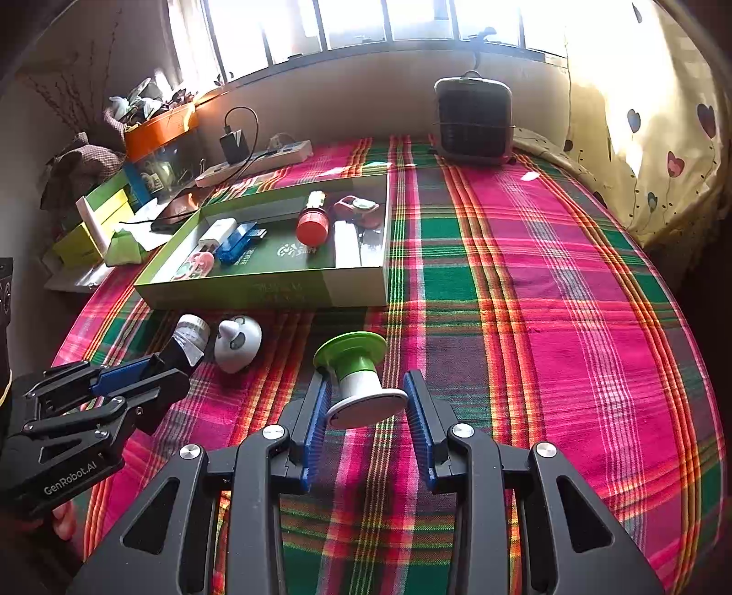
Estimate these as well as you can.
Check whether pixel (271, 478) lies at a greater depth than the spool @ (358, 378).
No
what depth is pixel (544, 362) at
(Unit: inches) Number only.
5.6
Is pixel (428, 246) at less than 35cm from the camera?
Yes
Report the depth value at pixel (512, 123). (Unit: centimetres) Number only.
29.0
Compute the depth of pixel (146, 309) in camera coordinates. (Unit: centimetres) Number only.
23.8
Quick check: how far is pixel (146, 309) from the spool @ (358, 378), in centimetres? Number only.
26.9
